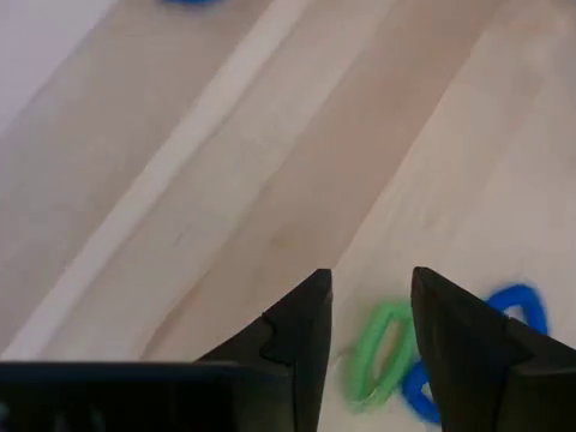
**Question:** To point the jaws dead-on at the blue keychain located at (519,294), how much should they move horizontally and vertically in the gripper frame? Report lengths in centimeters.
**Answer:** right by 9.0 centimeters / down by 5.7 centimeters

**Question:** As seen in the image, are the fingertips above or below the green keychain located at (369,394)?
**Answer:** above

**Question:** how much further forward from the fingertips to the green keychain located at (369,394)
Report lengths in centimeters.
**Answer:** 5.3 centimeters

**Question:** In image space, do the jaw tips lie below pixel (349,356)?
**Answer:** no

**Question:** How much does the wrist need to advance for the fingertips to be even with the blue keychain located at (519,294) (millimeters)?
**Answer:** 93 millimeters

